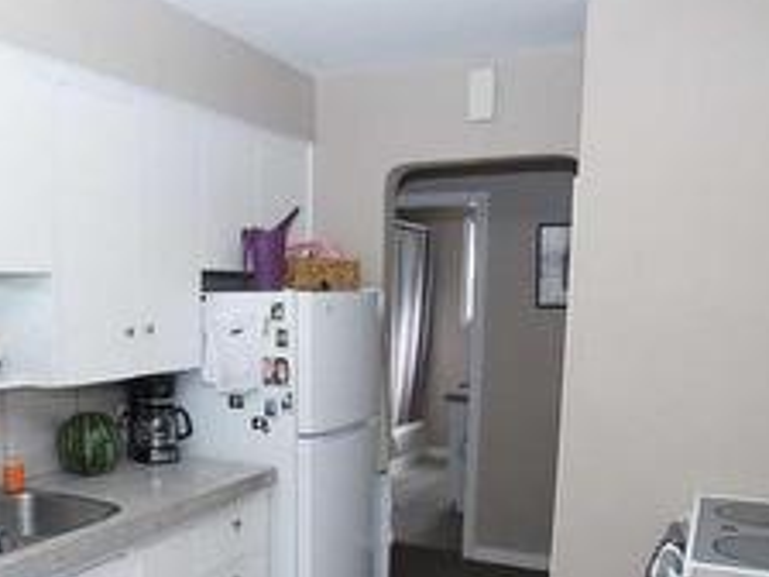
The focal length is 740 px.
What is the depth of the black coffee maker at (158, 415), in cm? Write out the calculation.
Endpoints: (158, 375), (158, 465)
Real size ≈ 34.4 cm
Size in the image = 465 - 375 = 90 px
Depth = focal length × real size / size in the image = 740 × 34.4 / 90 = 282.8 cm
